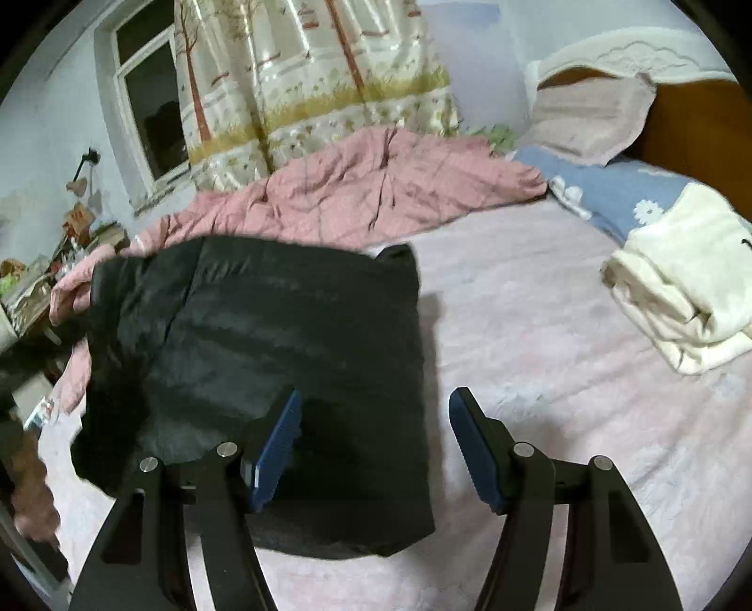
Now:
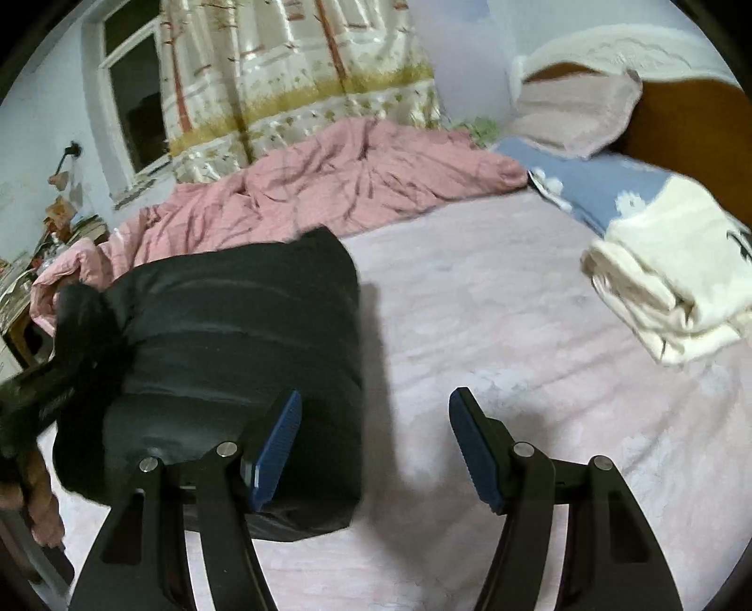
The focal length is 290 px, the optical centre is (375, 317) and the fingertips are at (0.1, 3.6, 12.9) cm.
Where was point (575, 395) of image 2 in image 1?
[595, 405]
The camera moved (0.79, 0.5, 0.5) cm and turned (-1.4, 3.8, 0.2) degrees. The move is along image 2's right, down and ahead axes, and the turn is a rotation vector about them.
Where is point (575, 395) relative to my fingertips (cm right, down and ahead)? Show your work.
Match in image 1: (595, 405)
Lens distortion: too large to triangulate
Estimated depth ≈ 19.0 cm
Right of the camera ≈ 16.4 cm
Down from the camera ≈ 6.4 cm
Offset = (right, down, depth) - fingertips = (16.4, 6.4, 19.0) - (0.1, 3.6, 12.9) = (16.3, 2.8, 6.1) cm
Between the fingers? no
